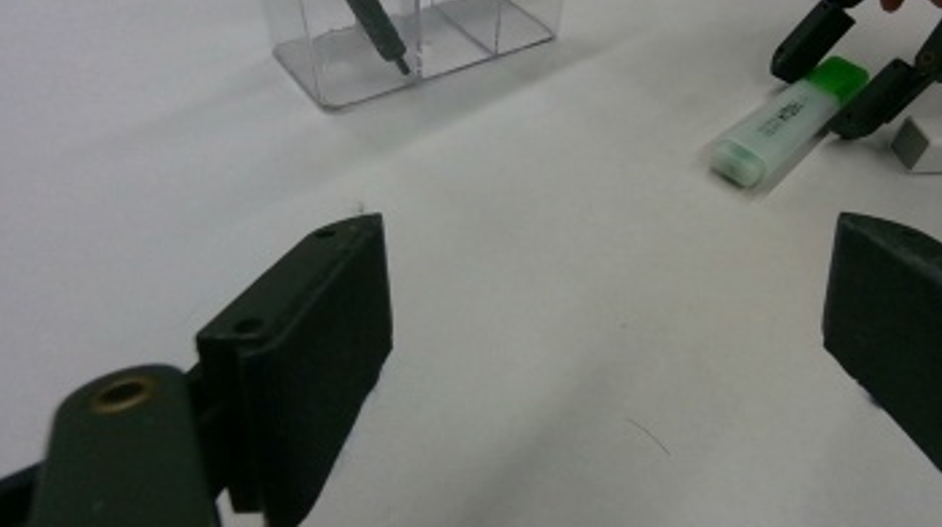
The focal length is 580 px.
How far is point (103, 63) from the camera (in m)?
0.239
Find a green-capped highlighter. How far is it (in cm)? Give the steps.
Pixel: (773, 133)
Opposite edges: (773, 97), (809, 147)
Size in pixels = sqrt((809 - 773)^2 + (147 - 97)^2) = 62 px
True size: about 2.7 cm
Distance from the camera = focal length * true size / size in pixels = 580 * 2.7 / 62 = 25.3 cm
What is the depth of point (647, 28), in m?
0.324
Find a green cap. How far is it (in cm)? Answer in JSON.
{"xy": [838, 76], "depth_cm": 27.9}
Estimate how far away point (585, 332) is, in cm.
17.9
